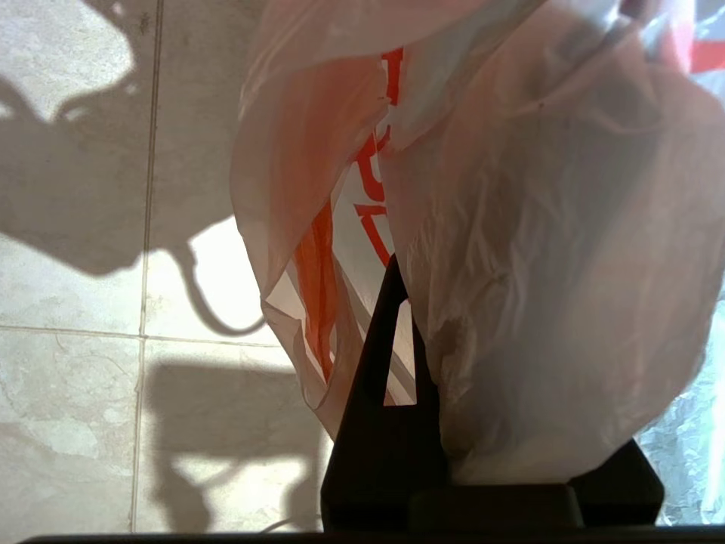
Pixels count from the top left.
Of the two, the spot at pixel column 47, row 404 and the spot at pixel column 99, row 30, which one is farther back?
The spot at pixel column 47, row 404.

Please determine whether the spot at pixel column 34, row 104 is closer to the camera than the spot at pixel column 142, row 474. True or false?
True.

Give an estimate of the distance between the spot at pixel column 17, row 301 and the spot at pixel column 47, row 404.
0.081 m.

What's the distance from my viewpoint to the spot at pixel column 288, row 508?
0.438 m.

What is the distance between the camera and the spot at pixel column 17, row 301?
0.322 m.

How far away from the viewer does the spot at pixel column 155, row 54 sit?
0.278 m.

